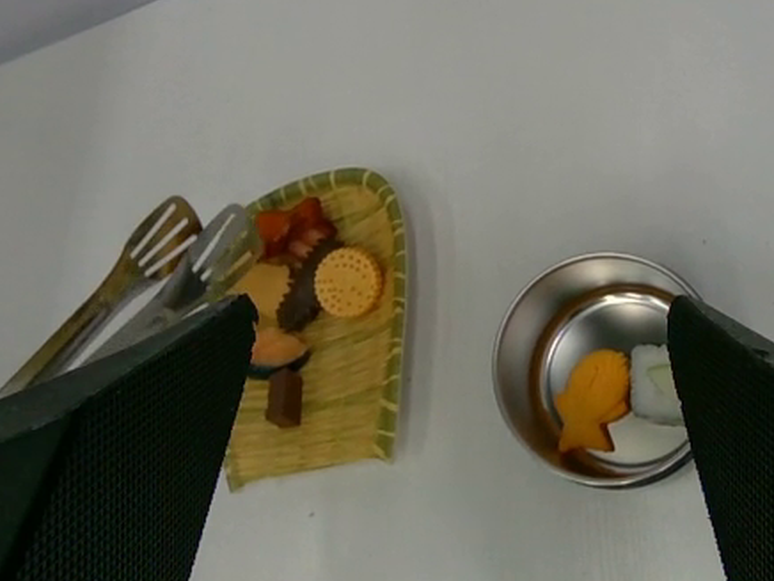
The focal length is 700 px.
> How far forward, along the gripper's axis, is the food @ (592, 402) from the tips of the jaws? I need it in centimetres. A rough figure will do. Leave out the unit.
8
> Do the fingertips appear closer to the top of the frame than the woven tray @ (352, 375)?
yes
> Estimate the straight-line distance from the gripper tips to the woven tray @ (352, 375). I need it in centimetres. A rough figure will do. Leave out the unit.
34
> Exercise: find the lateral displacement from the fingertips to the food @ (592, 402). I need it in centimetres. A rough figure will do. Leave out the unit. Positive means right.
7
